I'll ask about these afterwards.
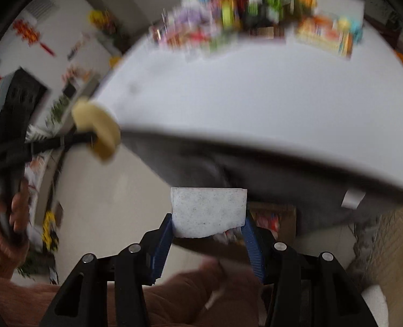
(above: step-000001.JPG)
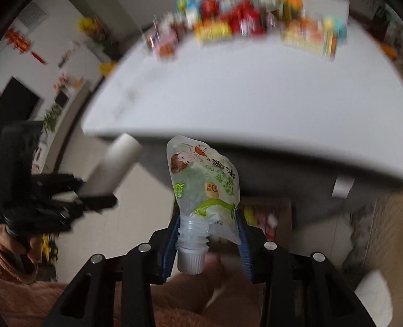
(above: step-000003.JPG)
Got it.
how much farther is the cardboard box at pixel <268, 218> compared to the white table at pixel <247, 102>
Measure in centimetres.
51.4 cm

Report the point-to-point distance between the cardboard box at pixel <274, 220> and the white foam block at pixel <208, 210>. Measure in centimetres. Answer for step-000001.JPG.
70.9 cm

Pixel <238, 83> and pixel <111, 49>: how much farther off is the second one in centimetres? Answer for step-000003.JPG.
175.5 cm

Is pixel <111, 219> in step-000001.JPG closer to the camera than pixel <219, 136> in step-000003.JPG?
No

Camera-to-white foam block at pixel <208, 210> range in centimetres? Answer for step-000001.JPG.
10.4 cm

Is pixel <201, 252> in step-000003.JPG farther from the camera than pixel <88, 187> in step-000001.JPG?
No

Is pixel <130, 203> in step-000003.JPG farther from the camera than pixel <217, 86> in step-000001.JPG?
Yes

